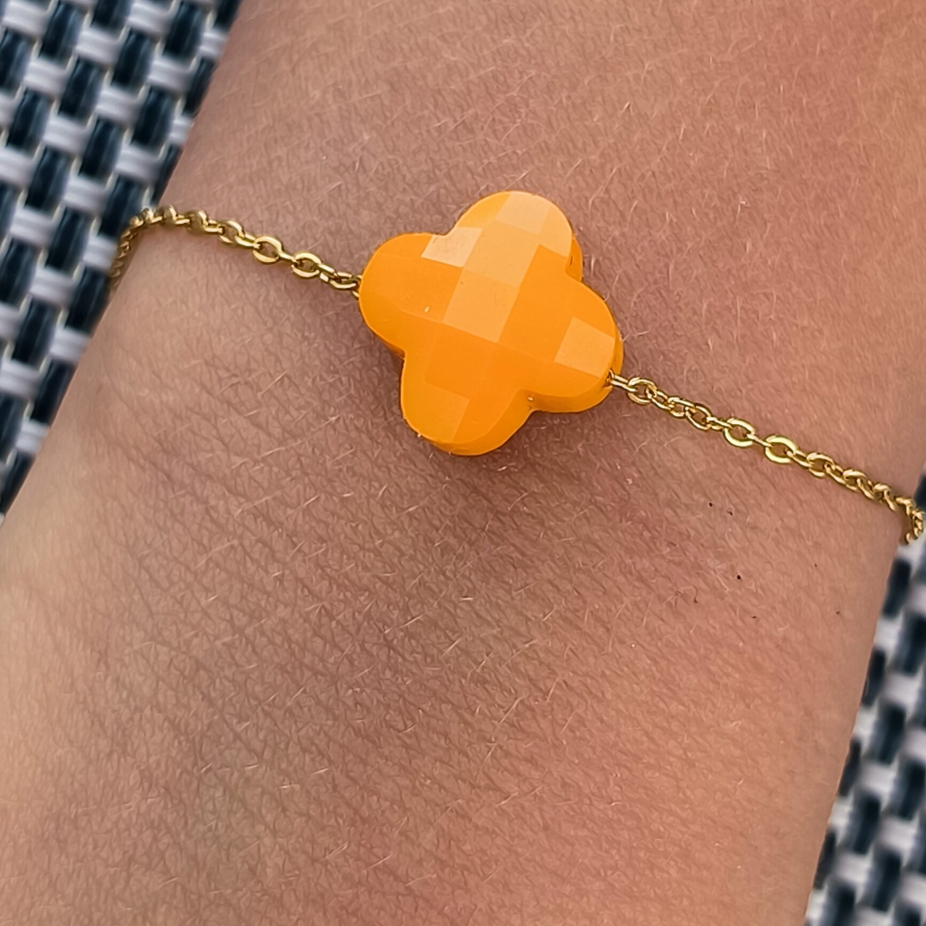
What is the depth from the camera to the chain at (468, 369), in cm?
7.0
